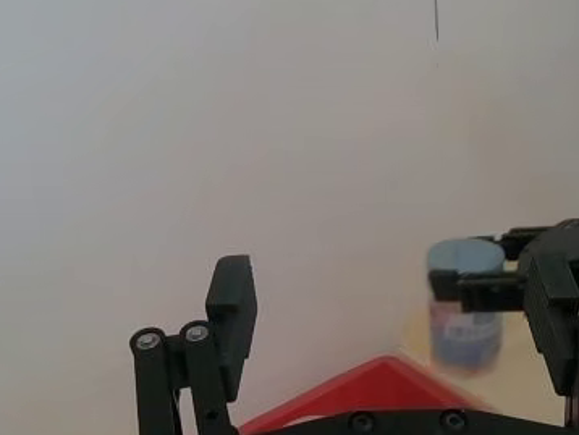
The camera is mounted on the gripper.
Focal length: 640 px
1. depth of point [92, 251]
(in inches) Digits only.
20.6
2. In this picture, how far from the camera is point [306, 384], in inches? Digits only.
24.5
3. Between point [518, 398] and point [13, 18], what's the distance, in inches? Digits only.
21.2
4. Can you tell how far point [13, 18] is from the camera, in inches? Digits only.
18.5
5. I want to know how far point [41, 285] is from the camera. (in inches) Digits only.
20.1
